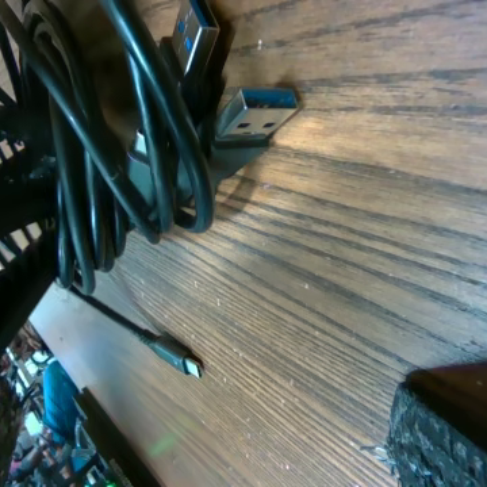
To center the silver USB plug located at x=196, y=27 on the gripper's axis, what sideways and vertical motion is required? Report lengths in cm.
0.3 to the left / 7.4 up
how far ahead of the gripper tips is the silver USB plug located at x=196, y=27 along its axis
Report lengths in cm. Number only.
2.8
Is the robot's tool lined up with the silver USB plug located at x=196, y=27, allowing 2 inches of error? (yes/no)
No.
